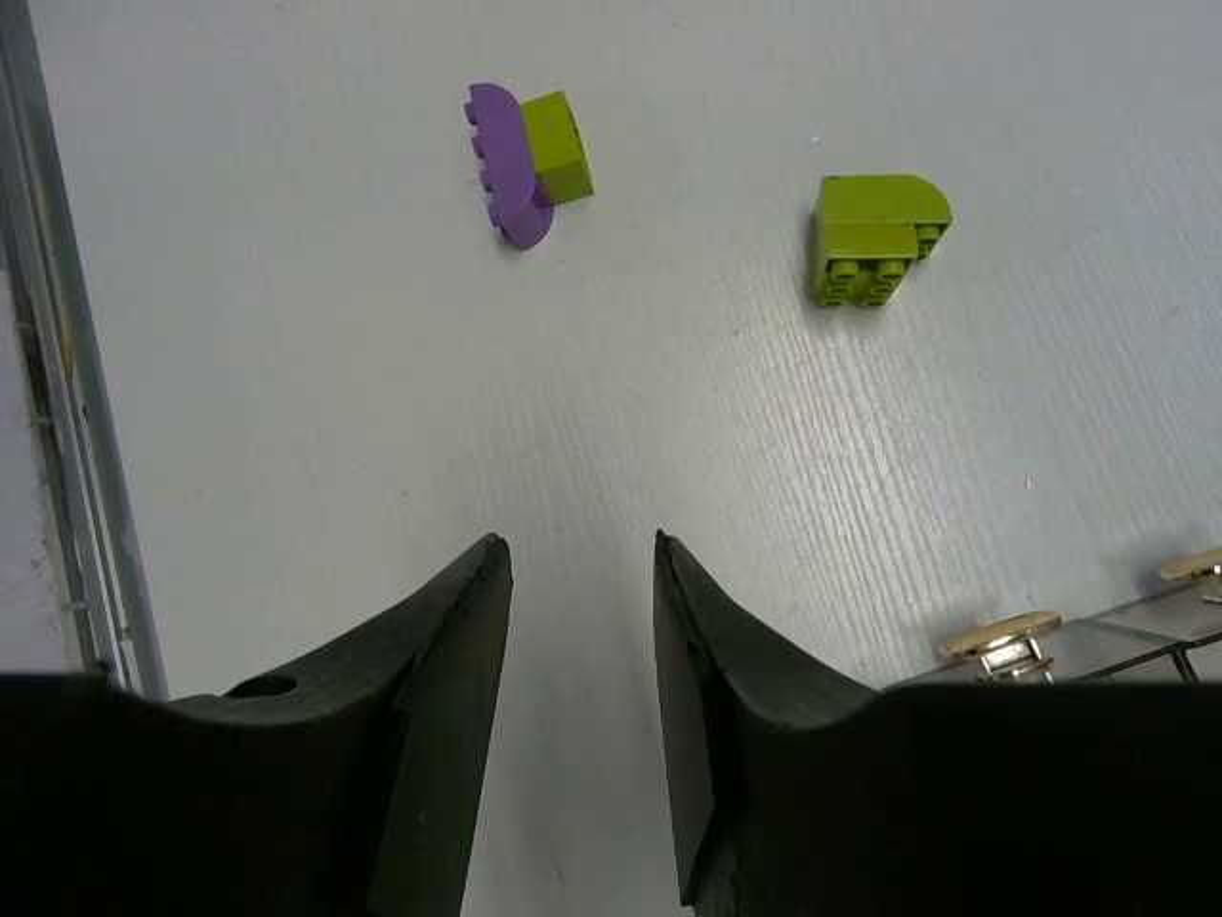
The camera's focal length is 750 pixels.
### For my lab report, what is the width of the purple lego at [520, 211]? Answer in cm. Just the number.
2.1

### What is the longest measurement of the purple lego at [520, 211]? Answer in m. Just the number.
0.069

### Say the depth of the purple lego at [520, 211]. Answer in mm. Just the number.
305

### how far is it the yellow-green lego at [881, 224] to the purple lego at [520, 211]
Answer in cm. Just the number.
14.0

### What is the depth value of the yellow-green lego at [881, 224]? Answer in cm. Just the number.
27.0

